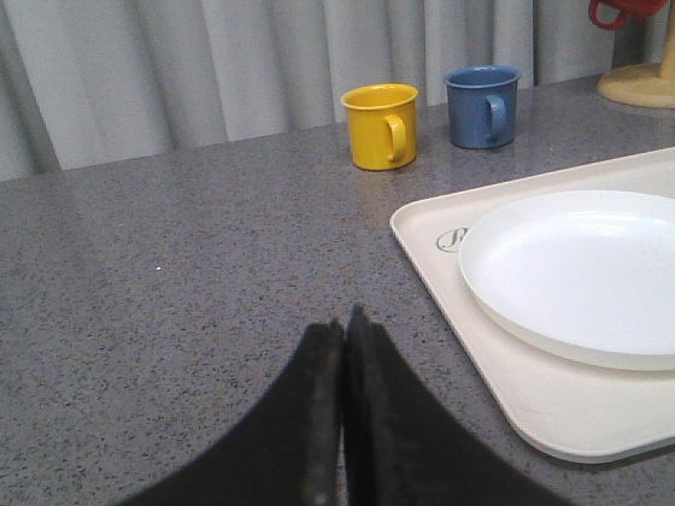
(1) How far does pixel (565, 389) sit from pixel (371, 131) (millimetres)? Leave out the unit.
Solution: 337
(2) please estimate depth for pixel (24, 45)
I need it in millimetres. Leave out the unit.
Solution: 638
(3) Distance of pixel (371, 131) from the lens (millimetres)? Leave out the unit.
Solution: 574
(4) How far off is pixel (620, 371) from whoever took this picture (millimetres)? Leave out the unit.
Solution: 314
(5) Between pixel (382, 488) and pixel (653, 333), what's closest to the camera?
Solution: pixel (382, 488)
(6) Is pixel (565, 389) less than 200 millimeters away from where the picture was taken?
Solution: Nope
